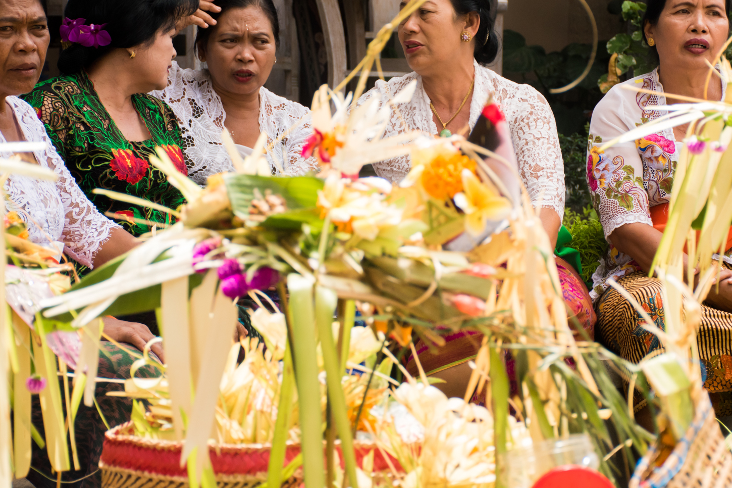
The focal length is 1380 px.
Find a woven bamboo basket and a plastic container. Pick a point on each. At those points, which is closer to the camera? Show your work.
Woven bamboo basket: pixel (170, 479), depth ≈ 212.8 cm
Plastic container: pixel (537, 466), depth ≈ 186.3 cm
Depths: 186.3 < 212.8
Answer: plastic container
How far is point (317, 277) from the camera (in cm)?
189.4
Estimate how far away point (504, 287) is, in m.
1.951
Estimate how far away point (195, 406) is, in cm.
187.8
